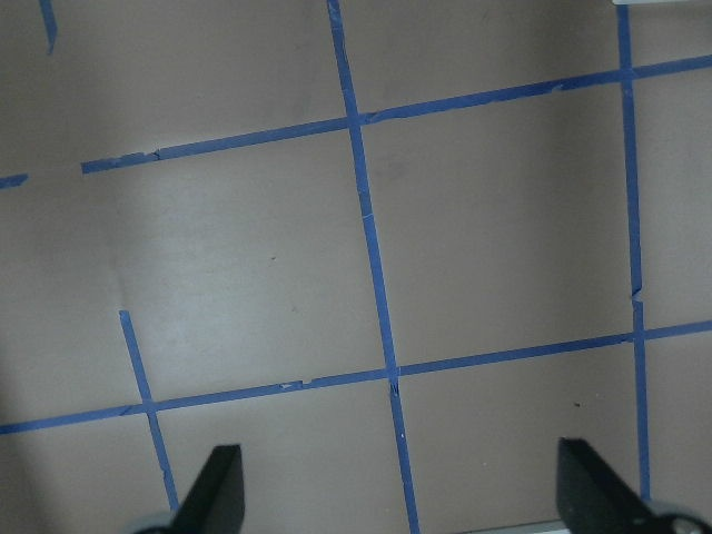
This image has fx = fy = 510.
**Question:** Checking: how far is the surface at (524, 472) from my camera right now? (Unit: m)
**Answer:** 0.527 m.

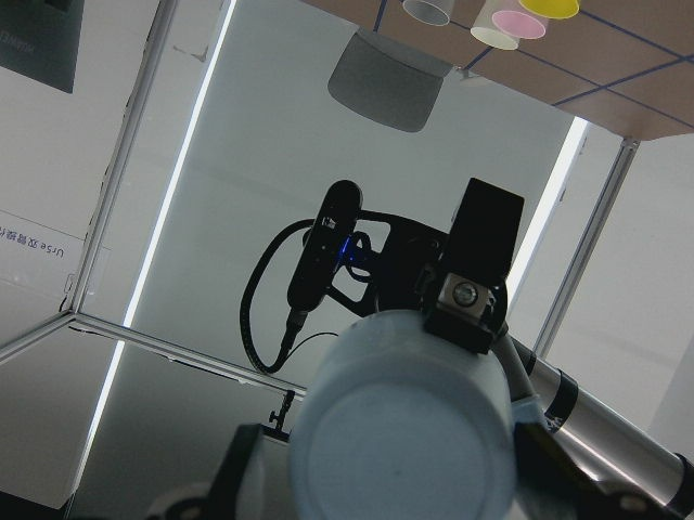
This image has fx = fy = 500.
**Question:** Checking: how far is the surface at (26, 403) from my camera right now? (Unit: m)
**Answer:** 2.430 m.

